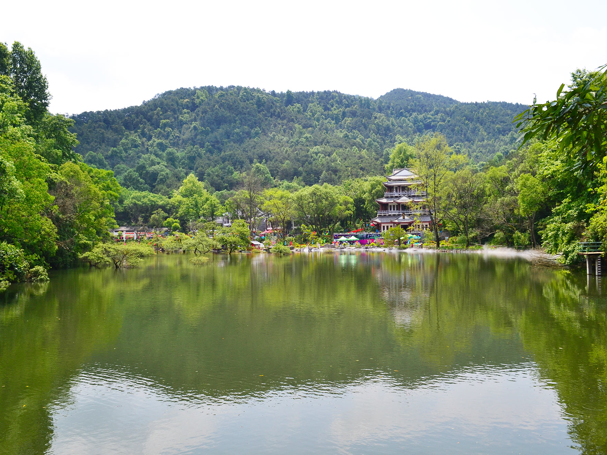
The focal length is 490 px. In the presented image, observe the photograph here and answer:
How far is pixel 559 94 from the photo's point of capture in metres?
4.14

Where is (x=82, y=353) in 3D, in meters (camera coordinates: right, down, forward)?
(-4.67, 2.66, 10.23)

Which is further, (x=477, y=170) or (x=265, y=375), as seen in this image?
(x=477, y=170)

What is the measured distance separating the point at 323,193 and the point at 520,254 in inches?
1007

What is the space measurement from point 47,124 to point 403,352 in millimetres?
31340

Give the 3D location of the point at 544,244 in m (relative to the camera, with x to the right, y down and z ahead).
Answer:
(13.17, 0.94, 26.69)

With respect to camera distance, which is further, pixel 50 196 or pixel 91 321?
pixel 50 196

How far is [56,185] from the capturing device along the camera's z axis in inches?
1111

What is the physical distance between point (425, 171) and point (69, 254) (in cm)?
3245

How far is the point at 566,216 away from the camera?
2414 centimetres

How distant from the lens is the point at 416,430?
6530mm

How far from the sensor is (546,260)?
26972 mm

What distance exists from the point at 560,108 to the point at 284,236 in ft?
170

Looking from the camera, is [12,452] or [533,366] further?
[533,366]

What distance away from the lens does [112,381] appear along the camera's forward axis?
8.48 meters

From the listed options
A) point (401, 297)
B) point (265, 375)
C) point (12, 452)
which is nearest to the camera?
point (12, 452)

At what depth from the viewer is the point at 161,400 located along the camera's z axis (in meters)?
7.60

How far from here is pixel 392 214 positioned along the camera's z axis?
60.1 m

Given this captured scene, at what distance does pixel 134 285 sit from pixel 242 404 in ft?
49.9

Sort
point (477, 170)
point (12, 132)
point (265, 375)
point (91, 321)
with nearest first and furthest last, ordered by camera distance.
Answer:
point (265, 375) < point (91, 321) < point (12, 132) < point (477, 170)

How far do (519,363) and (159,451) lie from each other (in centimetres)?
678

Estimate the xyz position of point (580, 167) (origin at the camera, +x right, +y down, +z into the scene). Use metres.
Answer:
(2.70, -0.59, 4.78)

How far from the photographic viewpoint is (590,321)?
12.5m
